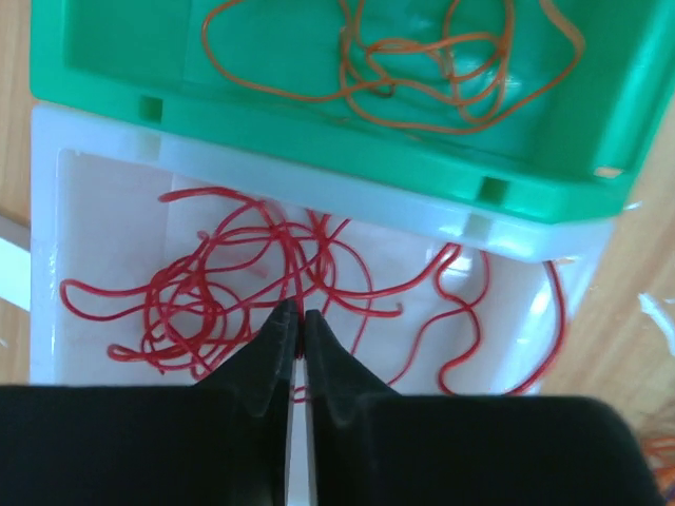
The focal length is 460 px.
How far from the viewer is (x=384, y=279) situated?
0.204m

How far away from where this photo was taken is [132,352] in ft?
0.579

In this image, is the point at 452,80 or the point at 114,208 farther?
the point at 452,80

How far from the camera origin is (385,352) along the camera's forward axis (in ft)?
0.707

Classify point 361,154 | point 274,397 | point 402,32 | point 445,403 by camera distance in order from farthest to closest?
point 402,32, point 361,154, point 274,397, point 445,403

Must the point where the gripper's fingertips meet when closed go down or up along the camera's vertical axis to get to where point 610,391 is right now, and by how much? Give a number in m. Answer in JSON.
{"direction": "down", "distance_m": 0.043}

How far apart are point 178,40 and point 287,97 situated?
0.046 meters

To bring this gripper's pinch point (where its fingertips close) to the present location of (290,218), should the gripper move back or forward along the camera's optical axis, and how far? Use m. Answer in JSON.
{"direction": "forward", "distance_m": 0.048}

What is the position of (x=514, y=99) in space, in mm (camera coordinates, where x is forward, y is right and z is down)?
(178, 66, -58)

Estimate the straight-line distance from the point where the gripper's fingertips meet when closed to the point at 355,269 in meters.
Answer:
0.060

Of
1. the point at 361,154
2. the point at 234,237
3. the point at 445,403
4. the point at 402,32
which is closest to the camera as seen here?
the point at 445,403

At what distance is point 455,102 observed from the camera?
0.585ft

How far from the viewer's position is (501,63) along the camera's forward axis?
0.561ft

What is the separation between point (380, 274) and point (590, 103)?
0.325ft

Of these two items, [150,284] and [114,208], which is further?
[150,284]

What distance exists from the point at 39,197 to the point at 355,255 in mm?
122

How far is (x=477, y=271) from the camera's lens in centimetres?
19.7

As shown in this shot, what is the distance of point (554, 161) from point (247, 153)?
0.351 feet

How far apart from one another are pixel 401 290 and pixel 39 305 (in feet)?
0.455

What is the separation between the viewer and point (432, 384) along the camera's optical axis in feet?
0.717

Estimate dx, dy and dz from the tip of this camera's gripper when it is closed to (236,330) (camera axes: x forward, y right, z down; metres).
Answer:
(0.064, -0.036, 0.017)

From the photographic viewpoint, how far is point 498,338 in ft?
0.564

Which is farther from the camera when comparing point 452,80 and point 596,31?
point 452,80

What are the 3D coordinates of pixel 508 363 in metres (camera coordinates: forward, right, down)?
(0.164, 0.060, 0.039)

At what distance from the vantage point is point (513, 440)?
0.110ft

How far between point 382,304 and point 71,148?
0.454 feet

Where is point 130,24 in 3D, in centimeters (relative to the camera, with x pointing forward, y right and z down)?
(13.5, -6.4, -7.0)
